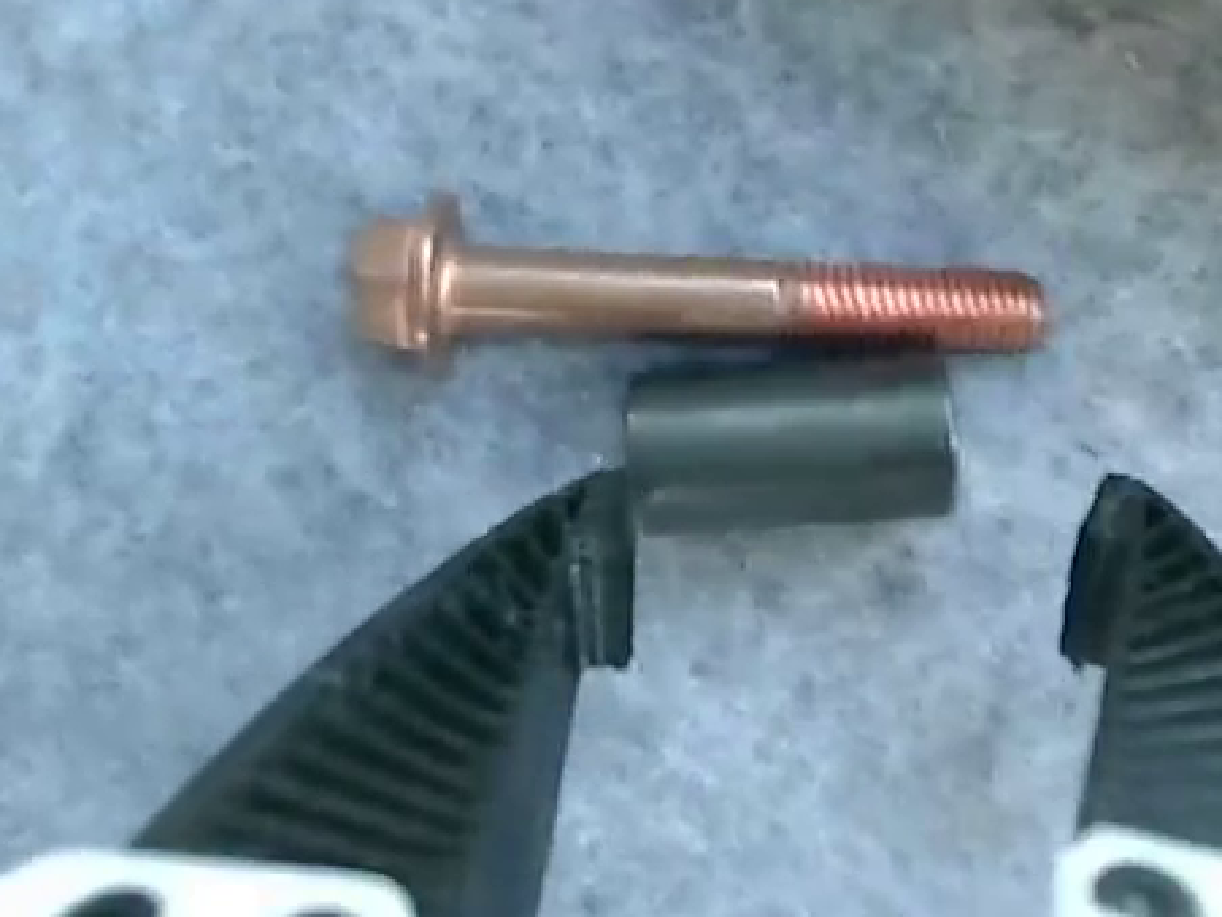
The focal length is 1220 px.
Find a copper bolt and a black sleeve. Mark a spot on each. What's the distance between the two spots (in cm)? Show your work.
Copper bolt: pixel (696, 298), depth ≈ 13.6 cm
Black sleeve: pixel (793, 450), depth ≈ 13.4 cm
Difference in the image plane ≈ 2.0 cm
Depth difference = 13.6 - 13.4 = 0.2 cm
Total distance = sqrt(difference in the image plane^2 + depth difference^2) = sqrt(2.0^2 + 0.2^2) = 2.0 cm
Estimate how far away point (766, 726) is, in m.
0.15
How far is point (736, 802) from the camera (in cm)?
14.9
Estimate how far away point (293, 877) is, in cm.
7.6
